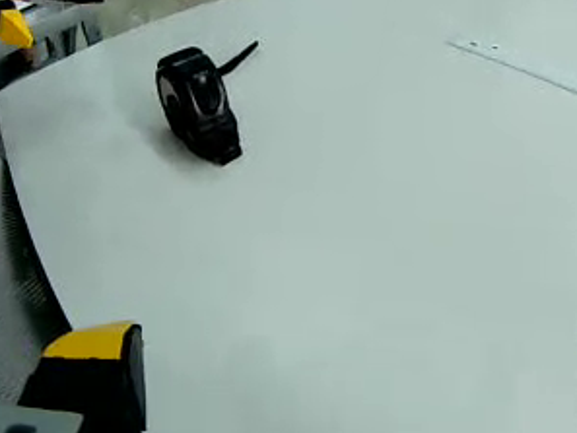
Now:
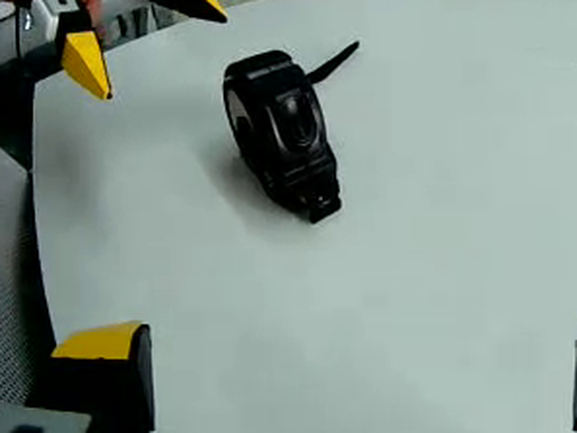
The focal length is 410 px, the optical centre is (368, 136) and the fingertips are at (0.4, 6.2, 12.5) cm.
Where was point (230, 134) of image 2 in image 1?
[161, 109]
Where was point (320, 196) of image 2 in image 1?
[226, 146]
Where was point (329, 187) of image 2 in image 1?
[232, 139]
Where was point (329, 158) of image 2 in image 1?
[231, 119]
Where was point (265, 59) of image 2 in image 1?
[184, 53]
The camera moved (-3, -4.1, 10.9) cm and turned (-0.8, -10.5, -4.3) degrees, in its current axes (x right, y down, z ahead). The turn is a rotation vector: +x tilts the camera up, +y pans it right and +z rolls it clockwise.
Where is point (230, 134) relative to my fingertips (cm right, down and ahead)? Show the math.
In image 1: (161, 109)
Lens distortion: too large to triangulate
Depth by eye ≈ 33.1 cm
Right of the camera ≈ -11.6 cm
Down from the camera ≈ -0.2 cm
From the fingertips = (right, down, depth) - fingertips = (-11.6, -0.2, 33.1) - (0.4, 6.2, 12.5) = (-12.0, -6.4, 20.6) cm
Would closing now pinch that exact spot? no
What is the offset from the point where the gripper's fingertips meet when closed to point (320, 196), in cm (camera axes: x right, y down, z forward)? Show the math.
In image 1: (226, 146)
Lens distortion: small
With the camera's turn undone = (226, 146) rotated by (0.8, 10.5, 4.3) degrees = (306, 132)
Parallax in y = 132 - 196 = -64 px
Pixels from centre = 132 - 136 = -4 px
Depth = (focal length * move down - pixels from centre * move ahead) / parallax = (410 * (-4.1) - (-4) * 10.9) / (-64) = (-1681 - (-43.6)) / (-64) = -1637.4 / (-64) = 25.6 cm
Right of the camera = (x - centre x) * depth / focal length = (320 - 368) * 25.6 / 410 = -3.0 cm
Down from the camera = (y - centre y) * depth / focal length = (196 - 136) * 25.6 / 410 = 3.7 cm
From the fingertips = (right, down, depth) - fingertips = (-3.0, 3.7, 25.6) - (0.4, 6.2, 12.5) = (-3.4, -2.5, 13.1) cm
Would closing now pinch that exact spot? no
